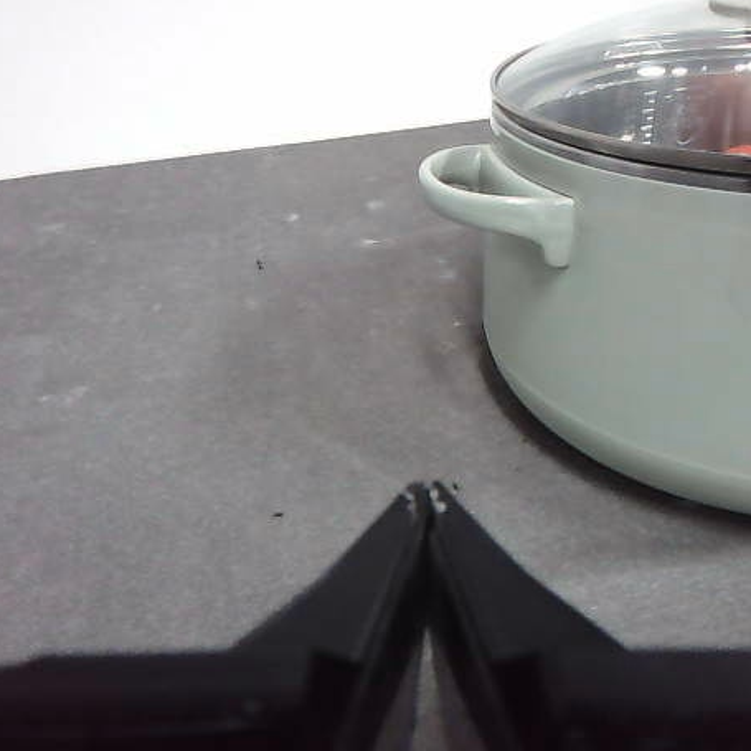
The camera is 21 cm above the table.
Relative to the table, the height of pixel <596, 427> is 4 cm.
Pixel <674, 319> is 9 cm above the table.
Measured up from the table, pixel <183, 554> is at 0 cm.
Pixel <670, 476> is 3 cm above the table.
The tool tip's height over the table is 12 cm.
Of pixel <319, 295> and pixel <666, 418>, pixel <666, 418> is higher.
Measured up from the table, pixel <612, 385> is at 6 cm.
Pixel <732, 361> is 8 cm above the table.
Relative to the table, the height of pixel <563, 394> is 4 cm.
